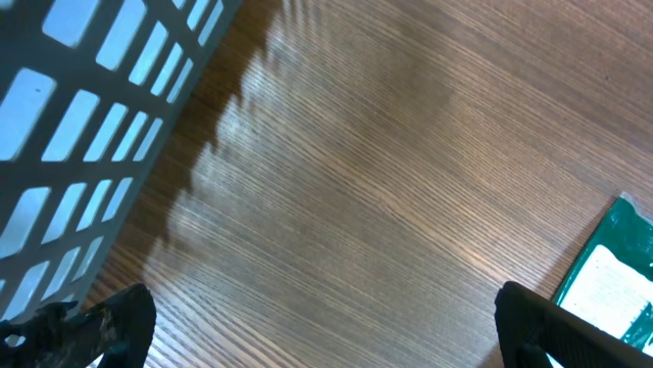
**Question:** you're the gripper. is the green package less than 0.2 m from your fingertips?
**Answer:** No.

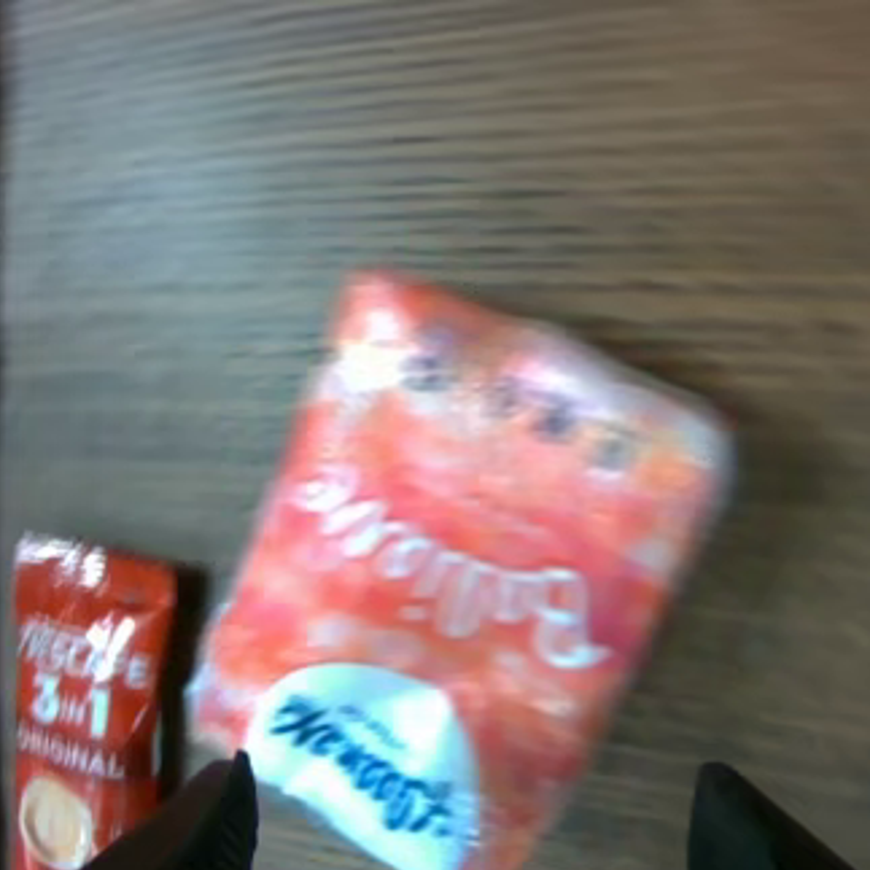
**Question:** you're the gripper. is the red snack packet @ (92, 596) less than 0.15 m from your fingertips?
**Answer:** Yes.

